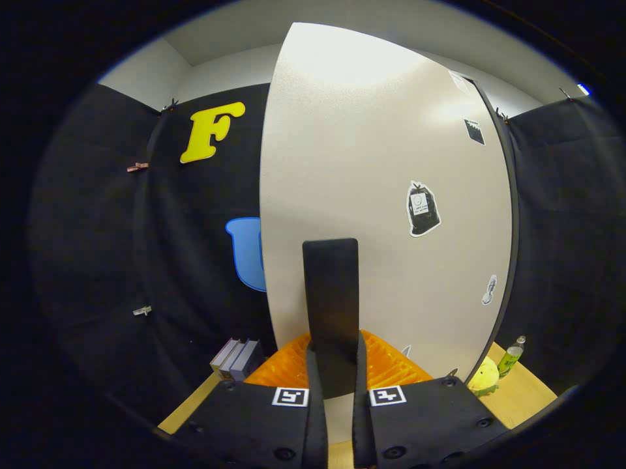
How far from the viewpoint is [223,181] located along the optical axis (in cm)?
69.9

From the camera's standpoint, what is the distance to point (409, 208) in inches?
6.64

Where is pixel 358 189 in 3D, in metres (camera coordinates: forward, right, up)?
(0.159, 0.034, 0.040)

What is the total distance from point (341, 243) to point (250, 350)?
0.457 metres

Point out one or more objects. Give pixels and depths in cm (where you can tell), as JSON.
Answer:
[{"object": "wooden table", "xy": [524, 397]}, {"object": "pale shoe cabinet door", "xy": [373, 195], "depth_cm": 16.1}, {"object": "small bottle", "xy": [510, 355]}, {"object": "yellow-green ball", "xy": [484, 376], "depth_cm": 30.4}]

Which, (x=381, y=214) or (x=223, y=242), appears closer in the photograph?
(x=381, y=214)

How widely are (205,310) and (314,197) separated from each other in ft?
2.599

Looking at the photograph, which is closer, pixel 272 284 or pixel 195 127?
pixel 272 284

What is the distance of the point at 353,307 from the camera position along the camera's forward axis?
0.368ft

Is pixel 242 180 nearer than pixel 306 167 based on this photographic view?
No

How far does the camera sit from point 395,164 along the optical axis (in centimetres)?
16.3

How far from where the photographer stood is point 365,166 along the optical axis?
15.9cm

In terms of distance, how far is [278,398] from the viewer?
0.059m

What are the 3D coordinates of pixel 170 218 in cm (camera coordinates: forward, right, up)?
(70.9, -56.8, 7.8)

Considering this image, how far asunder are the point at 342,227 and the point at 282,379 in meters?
0.122

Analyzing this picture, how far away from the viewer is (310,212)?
15.3 cm

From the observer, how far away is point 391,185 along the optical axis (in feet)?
0.537

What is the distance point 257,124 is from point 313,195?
2.351 feet
